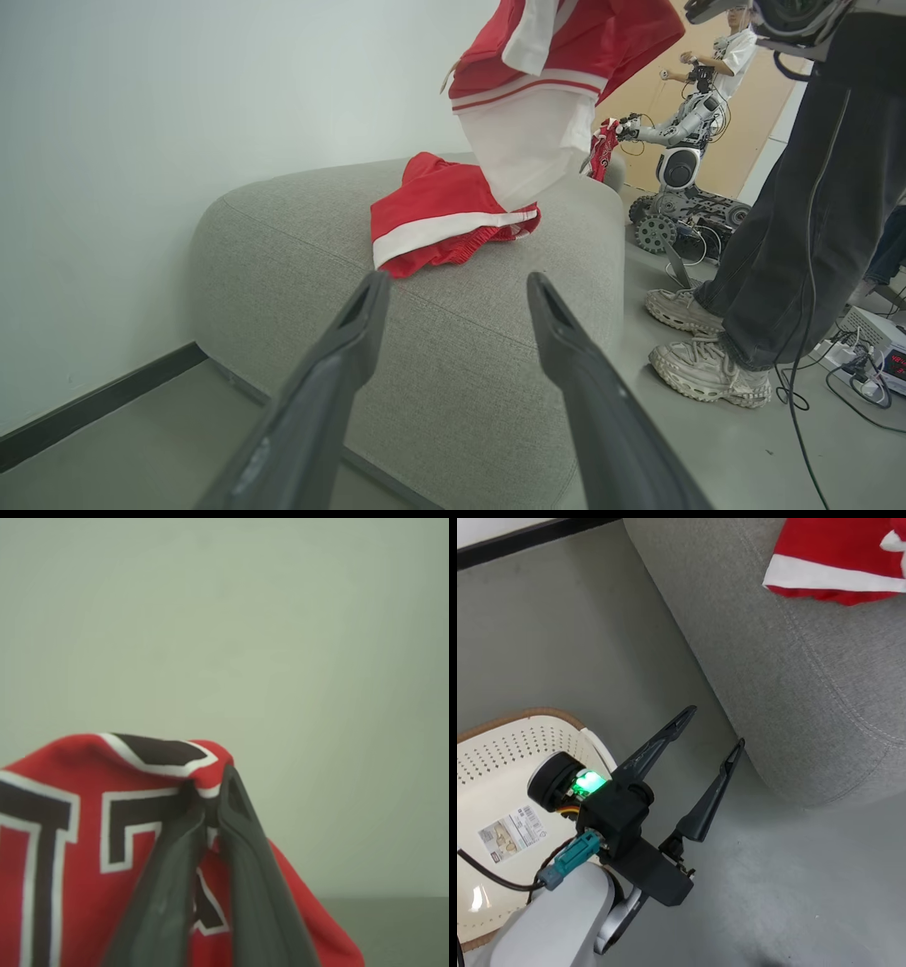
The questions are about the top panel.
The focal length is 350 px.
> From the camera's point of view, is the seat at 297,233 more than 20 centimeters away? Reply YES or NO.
YES
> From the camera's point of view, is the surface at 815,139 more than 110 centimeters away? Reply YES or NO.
NO
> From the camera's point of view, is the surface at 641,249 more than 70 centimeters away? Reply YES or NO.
YES
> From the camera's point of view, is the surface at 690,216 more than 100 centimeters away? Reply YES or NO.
YES
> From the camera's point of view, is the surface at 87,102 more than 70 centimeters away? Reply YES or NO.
NO
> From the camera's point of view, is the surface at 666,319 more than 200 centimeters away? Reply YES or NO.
NO
